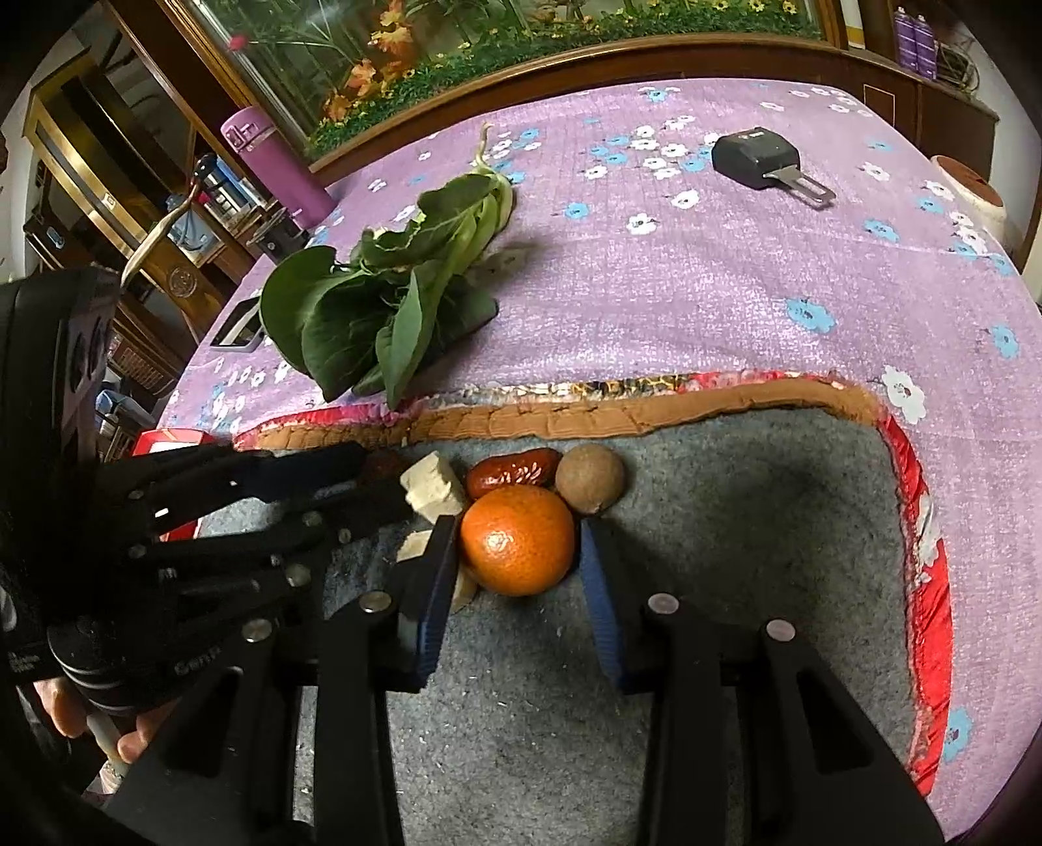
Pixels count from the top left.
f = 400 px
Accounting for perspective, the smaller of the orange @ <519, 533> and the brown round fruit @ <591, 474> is the brown round fruit.
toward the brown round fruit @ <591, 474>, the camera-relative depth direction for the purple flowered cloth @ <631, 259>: closer
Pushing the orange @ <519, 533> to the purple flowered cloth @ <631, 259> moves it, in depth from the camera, farther
